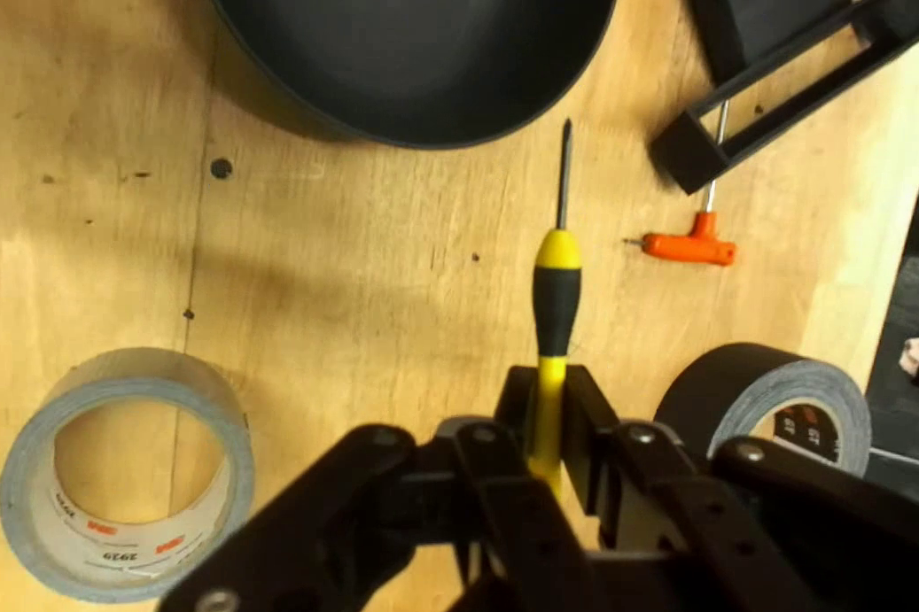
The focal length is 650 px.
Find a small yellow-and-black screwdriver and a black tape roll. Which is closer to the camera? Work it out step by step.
Small yellow-and-black screwdriver: at (556, 306), depth ≈ 15.6 cm
Black tape roll: at (728, 391), depth ≈ 37.1 cm
Comparison: 15.6 < 37.1
Answer: small yellow-and-black screwdriver
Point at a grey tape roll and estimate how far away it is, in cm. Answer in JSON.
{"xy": [24, 468], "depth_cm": 24.9}
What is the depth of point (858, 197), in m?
0.426
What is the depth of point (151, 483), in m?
0.315
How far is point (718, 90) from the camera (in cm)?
33.3
